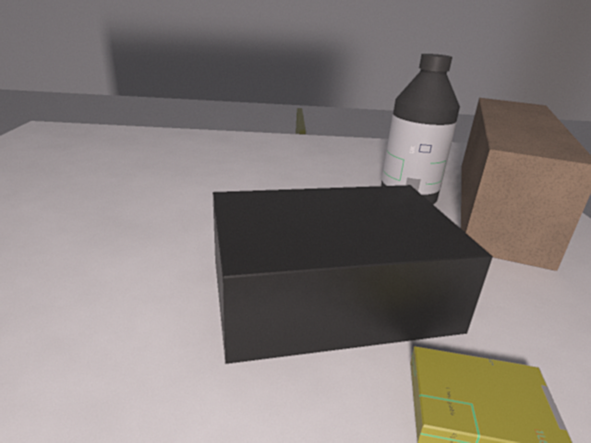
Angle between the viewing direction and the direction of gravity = 62°
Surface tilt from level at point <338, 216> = 0°
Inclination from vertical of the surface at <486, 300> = 90°
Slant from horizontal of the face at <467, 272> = 90°
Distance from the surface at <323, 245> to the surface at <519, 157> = 188 mm
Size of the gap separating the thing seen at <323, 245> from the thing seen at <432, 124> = 97 mm
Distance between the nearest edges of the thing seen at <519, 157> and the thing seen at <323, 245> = 57 mm
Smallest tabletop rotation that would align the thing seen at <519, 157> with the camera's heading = 18°
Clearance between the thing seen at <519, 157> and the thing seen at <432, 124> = 25 mm
